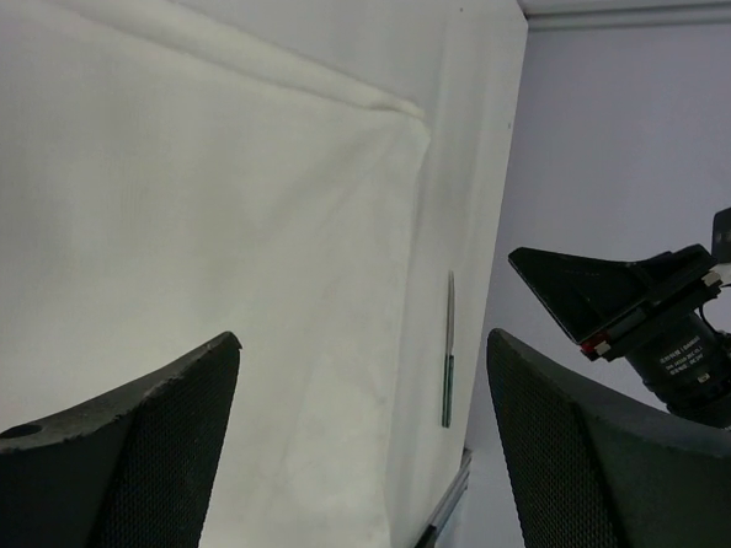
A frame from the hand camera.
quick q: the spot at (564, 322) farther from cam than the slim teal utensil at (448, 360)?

no

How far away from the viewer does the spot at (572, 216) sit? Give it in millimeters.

747 mm or so.

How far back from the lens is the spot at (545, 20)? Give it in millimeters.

The camera is 720 mm from the spot at (545, 20).

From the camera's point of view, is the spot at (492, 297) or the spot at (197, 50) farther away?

The spot at (492, 297) is further.

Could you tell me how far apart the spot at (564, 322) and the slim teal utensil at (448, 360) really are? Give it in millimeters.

Looks like 278 mm.

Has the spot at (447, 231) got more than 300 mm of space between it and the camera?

yes

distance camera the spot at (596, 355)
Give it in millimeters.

Looks like 339 mm.

